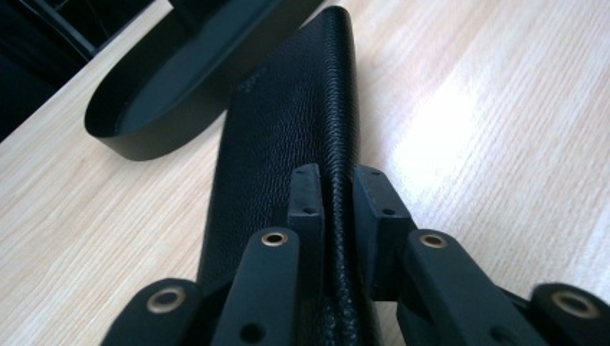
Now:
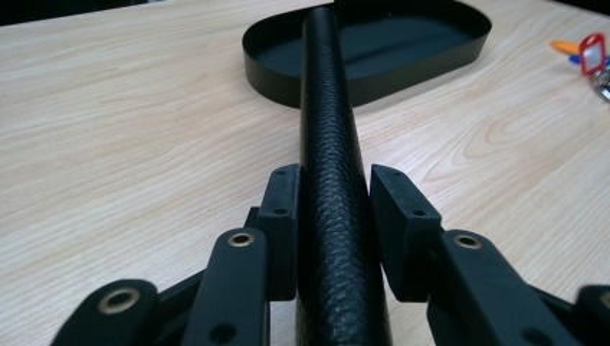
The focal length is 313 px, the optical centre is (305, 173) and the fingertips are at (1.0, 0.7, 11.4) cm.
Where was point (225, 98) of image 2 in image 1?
[96, 182]
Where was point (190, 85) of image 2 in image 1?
[70, 181]
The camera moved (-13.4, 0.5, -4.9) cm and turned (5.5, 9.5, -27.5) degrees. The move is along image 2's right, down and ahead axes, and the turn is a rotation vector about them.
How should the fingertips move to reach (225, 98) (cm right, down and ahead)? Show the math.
Match in image 1: (96, 182)
Lens distortion: small
Corrected for the turn = (96, 182) rotated by (-5.5, -9.5, 27.5) degrees = (31, 91)
Disparity in x = 31 - 225 = -194 px
Pixels from centre = 31 - 305 = -274 px
Depth = (focal length * move right - pixels from centre * move ahead) / disparity = (313 * (-13.4) - (-274) * (-4.9)) / (-194) = (-4194.2 - 1342.6) / (-194) = -5536.8 / (-194) = 28.5 cm
Right of the camera = (x - centre x) * depth / focal length = (225 - 305) * 28.5 / 313 = -7.3 cm
Down from the camera = (y - centre y) * depth / focal length = (98 - 173) * 28.5 / 313 = -6.8 cm
From the fingertips = (right, down, depth) - fingertips = (-7.3, -6.8, 28.5) - (1.0, 0.7, 11.4) = (-8.3, -7.5, 17.1) cm
If I closed now, would that point be between the fingertips? no
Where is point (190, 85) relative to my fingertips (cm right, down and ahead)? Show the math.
Match in image 1: (70, 181)
Lens distortion: small
Corrected for the turn = (70, 181) rotated by (-5.5, -9.5, 27.5) degrees = (2, 75)
Disparity in x = 2 - 190 = -188 px
Pixels from centre = 2 - 305 = -303 px
Depth = (focal length * move right - pixels from centre * move ahead) / disparity = (313 * (-13.4) - (-303) * (-4.9)) / (-188) = (-4194.2 - 1484.7) / (-188) = -5678.9 / (-188) = 30.2 cm
Right of the camera = (x - centre x) * depth / focal length = (190 - 305) * 30.2 / 313 = -11.1 cm
Down from the camera = (y - centre y) * depth / focal length = (85 - 173) * 30.2 / 313 = -8.5 cm
From the fingertips = (right, down, depth) - fingertips = (-11.1, -8.5, 30.2) - (1.0, 0.7, 11.4) = (-12.1, -9.2, 18.8) cm
If I closed now, would that point be between the fingertips? no
